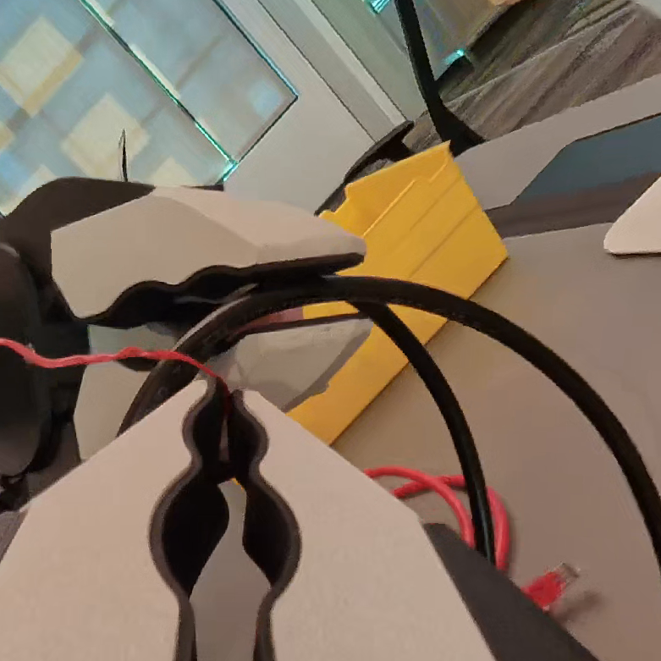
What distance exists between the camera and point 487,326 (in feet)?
0.547

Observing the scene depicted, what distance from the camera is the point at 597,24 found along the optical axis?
13.021 ft

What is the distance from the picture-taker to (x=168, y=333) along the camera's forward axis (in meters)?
0.190

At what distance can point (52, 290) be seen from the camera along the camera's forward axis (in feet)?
0.626

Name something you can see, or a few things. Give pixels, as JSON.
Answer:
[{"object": "red ethernet cord", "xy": [501, 520]}]

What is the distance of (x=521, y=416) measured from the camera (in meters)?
0.403

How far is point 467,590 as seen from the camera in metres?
0.083

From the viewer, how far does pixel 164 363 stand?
5.76 inches

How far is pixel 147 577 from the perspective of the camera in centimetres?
7.8

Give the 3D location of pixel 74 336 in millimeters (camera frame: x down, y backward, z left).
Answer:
(3, -196, 77)
